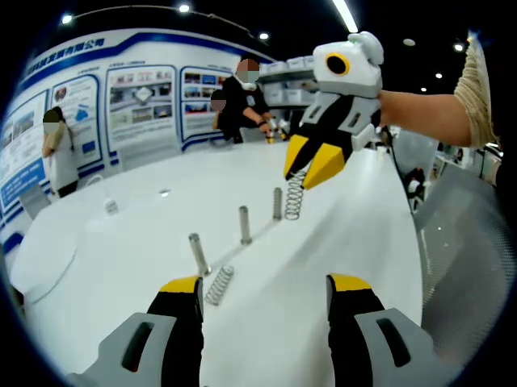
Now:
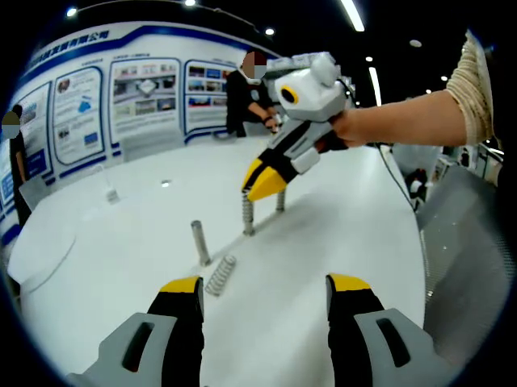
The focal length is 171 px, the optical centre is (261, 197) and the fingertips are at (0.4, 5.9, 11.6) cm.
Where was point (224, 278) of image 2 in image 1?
[222, 288]
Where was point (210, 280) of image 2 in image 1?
[209, 290]
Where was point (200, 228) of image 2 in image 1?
[198, 241]
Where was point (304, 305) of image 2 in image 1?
[303, 310]
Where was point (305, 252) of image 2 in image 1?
[303, 259]
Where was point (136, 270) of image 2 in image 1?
[137, 281]
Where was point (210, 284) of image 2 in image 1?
[209, 294]
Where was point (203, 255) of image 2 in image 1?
[202, 266]
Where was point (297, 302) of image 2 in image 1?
[296, 308]
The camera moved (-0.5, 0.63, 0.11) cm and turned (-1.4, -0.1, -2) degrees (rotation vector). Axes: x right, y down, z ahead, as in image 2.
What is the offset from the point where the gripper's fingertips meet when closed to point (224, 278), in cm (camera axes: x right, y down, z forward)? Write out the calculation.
In image 1: (222, 288)
Lens distortion: too large to triangulate
Depth by eye ≈ 16.7 cm
Right of the camera ≈ -4.0 cm
Down from the camera ≈ 8.8 cm
Offset = (right, down, depth) − fingertips = (-4.0, 8.8, 16.7) − (0.4, 5.9, 11.6) = (-4.4, 2.9, 5.1) cm
Between the fingers? no
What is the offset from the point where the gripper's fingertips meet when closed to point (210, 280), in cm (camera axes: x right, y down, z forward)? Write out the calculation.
In image 1: (209, 290)
Lens distortion: too large to triangulate
Depth by eye ≈ 15.9 cm
Right of the camera ≈ -5.4 cm
Down from the camera ≈ 8.7 cm
Offset = (right, down, depth) − fingertips = (-5.4, 8.7, 15.9) − (0.4, 5.9, 11.6) = (-5.8, 2.8, 4.3) cm
Between the fingers? no
